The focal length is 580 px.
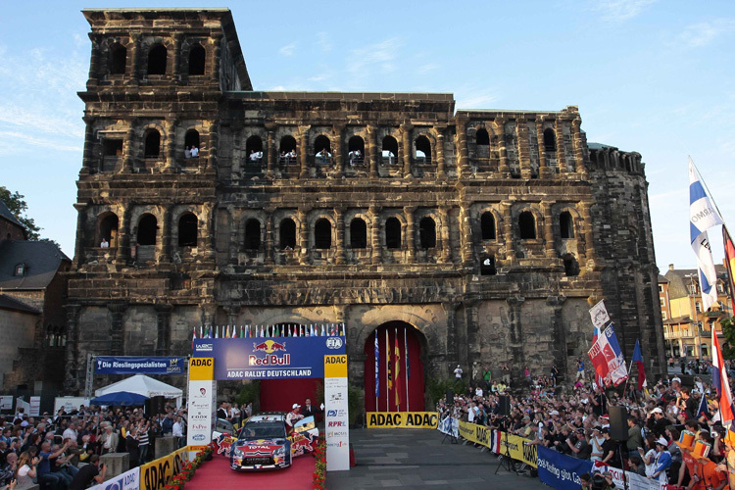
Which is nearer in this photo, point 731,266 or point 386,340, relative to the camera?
point 731,266

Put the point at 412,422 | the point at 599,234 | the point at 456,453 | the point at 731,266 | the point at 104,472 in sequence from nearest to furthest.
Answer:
the point at 731,266, the point at 104,472, the point at 456,453, the point at 412,422, the point at 599,234

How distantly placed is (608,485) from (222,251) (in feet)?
75.3

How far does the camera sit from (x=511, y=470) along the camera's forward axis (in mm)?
17766

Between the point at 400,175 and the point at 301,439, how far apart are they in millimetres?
16808

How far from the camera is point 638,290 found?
34781 mm

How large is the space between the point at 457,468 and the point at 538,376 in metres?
13.1

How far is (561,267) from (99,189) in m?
24.9

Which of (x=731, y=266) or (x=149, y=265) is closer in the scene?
(x=731, y=266)

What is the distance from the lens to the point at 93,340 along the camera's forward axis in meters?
28.9

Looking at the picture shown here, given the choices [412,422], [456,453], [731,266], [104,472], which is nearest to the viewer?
[731,266]

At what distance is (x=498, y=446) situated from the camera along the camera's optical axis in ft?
65.0

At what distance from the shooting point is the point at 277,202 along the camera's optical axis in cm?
3122

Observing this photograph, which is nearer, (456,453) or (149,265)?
(456,453)

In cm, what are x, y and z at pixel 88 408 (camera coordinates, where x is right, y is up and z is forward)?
(-1166, -683, 2416)

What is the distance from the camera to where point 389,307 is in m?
30.6

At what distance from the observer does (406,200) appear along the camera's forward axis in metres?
31.8

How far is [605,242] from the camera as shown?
115 ft

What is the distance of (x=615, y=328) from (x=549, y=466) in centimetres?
2007

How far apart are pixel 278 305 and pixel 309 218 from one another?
4991 mm

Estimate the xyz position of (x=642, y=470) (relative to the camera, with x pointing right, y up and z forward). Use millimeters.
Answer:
(5898, -4847, 12391)

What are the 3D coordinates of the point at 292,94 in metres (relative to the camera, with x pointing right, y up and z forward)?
(-4.19, 8.42, 32.31)

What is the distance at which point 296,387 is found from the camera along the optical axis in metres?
30.5
